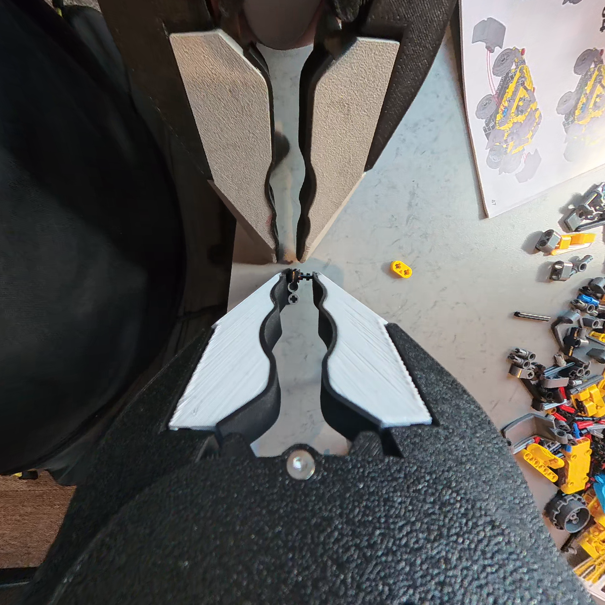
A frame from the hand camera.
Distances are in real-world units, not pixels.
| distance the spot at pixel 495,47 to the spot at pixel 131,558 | 263mm |
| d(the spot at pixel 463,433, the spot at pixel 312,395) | 132mm |
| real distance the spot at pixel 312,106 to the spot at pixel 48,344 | 162mm |
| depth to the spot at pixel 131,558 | 40mm |
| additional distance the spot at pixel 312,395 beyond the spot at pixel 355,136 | 89mm |
